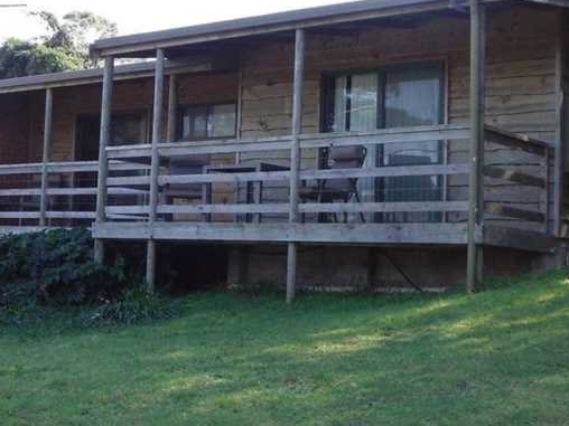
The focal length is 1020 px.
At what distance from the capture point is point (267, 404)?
6.99 metres

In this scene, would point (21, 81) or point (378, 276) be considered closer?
point (378, 276)

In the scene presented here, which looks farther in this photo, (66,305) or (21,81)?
(21,81)

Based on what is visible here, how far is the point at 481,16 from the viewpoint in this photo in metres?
10.6

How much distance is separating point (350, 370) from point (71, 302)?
5.88 metres

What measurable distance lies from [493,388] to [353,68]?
7.29 meters

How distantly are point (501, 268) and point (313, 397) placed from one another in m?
5.33

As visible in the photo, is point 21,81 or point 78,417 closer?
point 78,417

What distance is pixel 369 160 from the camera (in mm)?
13080

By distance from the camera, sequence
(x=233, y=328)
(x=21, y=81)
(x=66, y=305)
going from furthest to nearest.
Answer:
(x=21, y=81) → (x=66, y=305) → (x=233, y=328)

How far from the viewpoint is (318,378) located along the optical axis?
24.8 ft

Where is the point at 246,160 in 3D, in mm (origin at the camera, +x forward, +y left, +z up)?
(14321, 530, 743)

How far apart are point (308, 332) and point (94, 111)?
9805mm

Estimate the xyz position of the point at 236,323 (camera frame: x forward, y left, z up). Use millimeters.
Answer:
(10634, 498, -1155)

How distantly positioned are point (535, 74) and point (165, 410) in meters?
6.93

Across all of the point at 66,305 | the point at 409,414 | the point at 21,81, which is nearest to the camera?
the point at 409,414

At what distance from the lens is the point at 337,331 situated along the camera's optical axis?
30.6 ft

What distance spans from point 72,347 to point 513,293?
430 centimetres

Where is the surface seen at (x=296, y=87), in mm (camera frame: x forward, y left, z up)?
(11855, -137, 1464)

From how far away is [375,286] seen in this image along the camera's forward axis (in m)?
12.7

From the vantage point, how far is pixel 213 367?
825 cm

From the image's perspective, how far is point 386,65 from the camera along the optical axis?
43.3 feet

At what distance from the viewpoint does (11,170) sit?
1577 cm
